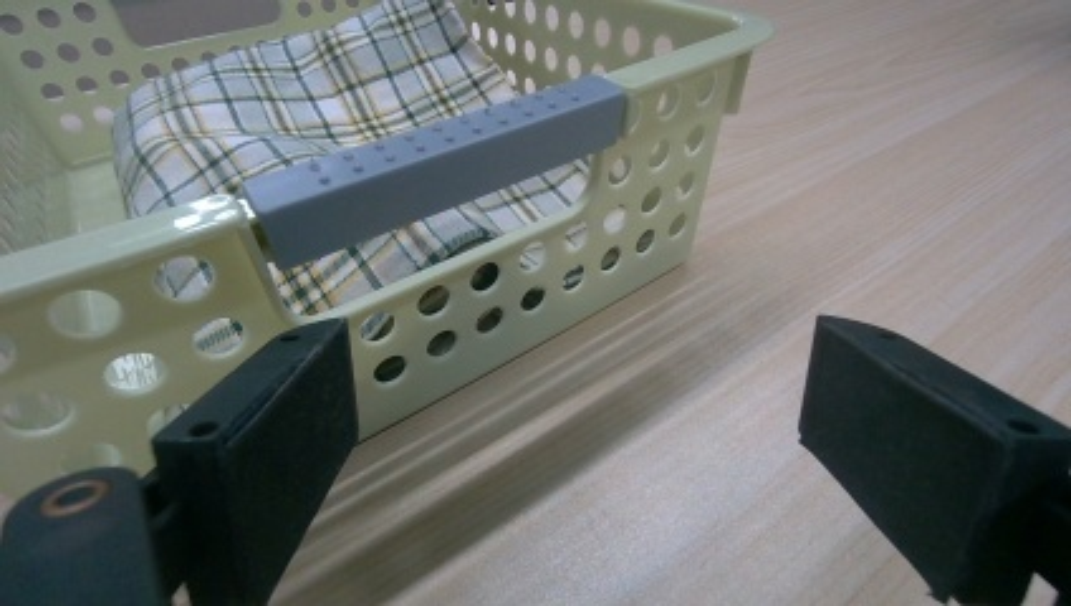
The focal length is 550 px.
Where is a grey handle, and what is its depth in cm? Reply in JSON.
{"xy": [435, 162], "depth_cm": 9.9}
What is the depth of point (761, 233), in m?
0.218
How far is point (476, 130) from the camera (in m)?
0.103
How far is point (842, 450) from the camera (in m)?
0.086
